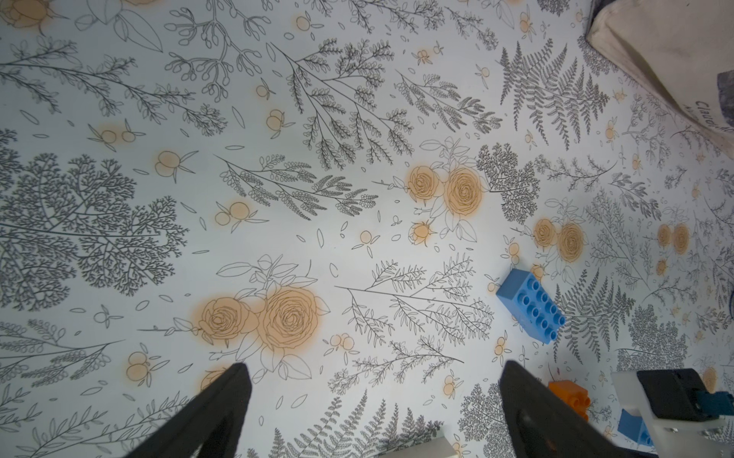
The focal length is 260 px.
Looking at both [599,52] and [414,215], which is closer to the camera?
[414,215]

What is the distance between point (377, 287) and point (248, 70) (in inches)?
6.63

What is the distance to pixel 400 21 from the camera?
204 mm

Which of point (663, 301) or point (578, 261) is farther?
point (663, 301)

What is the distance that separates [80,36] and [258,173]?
0.11 metres

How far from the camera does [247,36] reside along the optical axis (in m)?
0.17

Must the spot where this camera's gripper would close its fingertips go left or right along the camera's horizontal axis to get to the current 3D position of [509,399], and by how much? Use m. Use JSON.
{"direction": "right", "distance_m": 0.047}

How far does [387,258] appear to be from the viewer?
0.21m

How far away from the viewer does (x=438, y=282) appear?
0.22 metres

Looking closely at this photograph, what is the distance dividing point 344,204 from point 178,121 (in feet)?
0.37

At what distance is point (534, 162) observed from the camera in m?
0.26

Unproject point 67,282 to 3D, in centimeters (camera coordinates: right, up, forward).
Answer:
(-16.7, -2.8, 14.2)

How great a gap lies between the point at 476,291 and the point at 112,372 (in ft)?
0.86

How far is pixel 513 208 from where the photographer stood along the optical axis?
0.25 meters

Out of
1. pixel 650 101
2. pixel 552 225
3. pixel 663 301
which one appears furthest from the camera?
pixel 663 301

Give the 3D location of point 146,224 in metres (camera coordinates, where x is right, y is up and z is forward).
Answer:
(-0.133, 0.002, 0.153)

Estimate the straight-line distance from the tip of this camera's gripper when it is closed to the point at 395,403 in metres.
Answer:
0.15

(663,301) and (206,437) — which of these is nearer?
(206,437)

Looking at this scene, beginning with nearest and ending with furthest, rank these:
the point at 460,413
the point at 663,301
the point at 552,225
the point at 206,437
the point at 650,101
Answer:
the point at 206,437 < the point at 460,413 < the point at 552,225 < the point at 650,101 < the point at 663,301

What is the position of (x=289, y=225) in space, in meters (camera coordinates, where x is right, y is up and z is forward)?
(-0.057, 0.001, 0.180)

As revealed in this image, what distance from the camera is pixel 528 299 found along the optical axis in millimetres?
229

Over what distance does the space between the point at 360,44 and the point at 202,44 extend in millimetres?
105

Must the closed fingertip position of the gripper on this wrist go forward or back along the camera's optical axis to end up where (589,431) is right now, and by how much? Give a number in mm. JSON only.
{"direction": "back", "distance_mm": 33}

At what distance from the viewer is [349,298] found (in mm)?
196

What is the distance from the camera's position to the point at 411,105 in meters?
0.21

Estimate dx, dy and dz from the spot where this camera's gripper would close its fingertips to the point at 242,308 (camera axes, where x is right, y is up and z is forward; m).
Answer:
(-0.085, 0.000, 0.076)

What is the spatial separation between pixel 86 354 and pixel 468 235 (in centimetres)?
27.0
